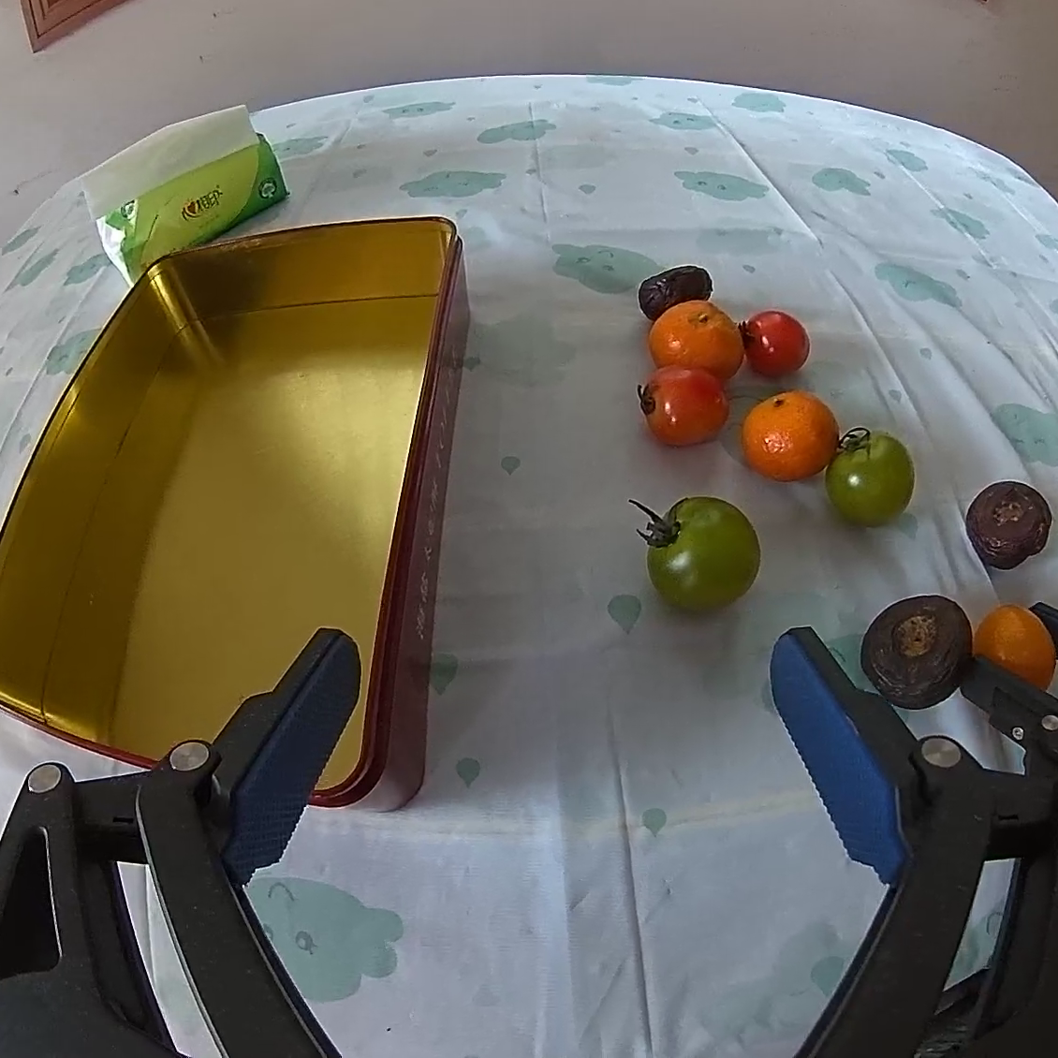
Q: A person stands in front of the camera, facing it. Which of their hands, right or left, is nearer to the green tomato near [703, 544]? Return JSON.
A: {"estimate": "left"}
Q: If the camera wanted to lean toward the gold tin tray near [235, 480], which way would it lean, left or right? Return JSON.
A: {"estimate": "left"}
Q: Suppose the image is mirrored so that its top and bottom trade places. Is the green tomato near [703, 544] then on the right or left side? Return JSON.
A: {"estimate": "right"}
